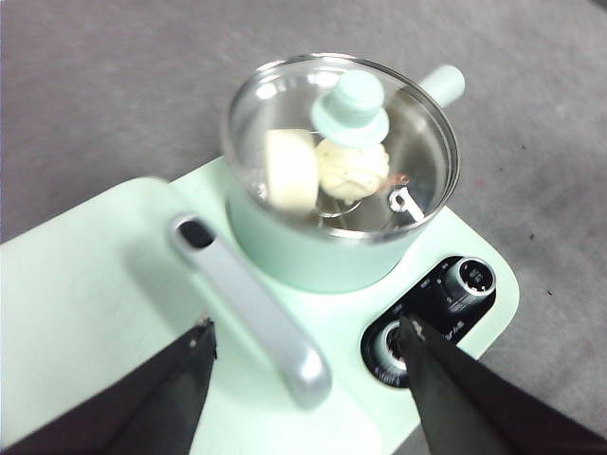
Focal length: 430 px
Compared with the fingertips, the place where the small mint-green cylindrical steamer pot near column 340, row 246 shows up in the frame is higher.
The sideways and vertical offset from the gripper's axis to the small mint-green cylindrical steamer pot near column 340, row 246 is 17 millimeters to the right and 31 millimeters down.
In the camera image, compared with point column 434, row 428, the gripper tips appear higher.
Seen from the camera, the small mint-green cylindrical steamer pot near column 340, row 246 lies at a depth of 259 millimeters.
